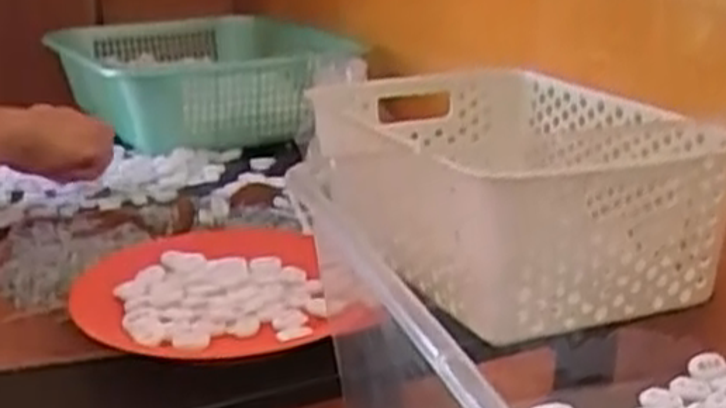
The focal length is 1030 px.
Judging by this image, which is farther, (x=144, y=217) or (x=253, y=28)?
(x=253, y=28)

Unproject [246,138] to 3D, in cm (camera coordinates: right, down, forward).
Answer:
(-12.9, -7.2, 115.1)

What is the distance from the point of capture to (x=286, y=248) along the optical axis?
72.1 cm

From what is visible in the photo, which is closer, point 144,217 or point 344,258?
point 344,258

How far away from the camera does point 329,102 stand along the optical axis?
85.9 centimetres

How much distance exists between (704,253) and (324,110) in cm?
33.3

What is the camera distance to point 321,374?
59.4 cm

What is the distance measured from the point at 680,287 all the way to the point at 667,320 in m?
0.027

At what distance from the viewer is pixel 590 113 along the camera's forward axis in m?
0.841

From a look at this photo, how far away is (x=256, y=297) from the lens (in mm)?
670

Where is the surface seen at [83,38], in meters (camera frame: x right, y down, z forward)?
(-0.366, -0.217, 1.370)

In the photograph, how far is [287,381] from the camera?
0.597 meters

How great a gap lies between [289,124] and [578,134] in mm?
396

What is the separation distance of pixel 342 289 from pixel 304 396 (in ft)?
0.336

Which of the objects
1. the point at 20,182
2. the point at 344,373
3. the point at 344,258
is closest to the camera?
the point at 344,373

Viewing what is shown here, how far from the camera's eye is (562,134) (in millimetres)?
888

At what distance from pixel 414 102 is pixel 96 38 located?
0.607m

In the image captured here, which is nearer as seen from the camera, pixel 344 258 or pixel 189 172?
pixel 344 258

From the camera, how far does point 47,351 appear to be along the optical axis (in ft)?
2.072

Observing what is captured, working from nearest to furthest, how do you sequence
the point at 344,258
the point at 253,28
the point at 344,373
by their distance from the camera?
1. the point at 344,373
2. the point at 344,258
3. the point at 253,28

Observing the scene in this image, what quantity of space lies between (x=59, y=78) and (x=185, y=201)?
0.339 metres

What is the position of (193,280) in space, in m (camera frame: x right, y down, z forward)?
(-0.111, 0.050, 0.681)

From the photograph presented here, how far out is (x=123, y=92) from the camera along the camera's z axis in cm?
110.1
